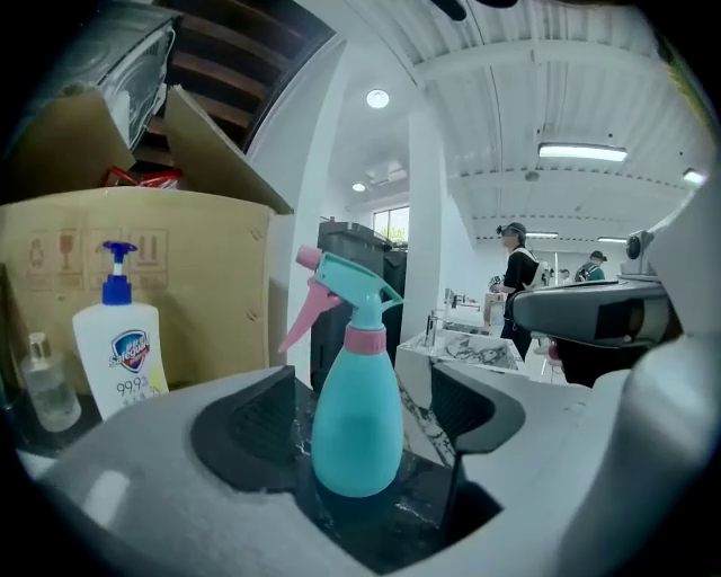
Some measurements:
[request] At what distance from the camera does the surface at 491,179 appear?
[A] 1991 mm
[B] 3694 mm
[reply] [A]
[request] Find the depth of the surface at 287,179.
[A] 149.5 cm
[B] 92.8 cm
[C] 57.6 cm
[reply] [C]
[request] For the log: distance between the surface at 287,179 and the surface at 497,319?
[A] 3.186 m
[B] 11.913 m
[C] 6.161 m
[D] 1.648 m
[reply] [C]
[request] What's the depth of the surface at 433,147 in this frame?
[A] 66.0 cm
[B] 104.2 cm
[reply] [B]
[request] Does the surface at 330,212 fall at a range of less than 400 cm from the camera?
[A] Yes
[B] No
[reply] [B]
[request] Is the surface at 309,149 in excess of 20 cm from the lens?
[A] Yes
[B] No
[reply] [A]
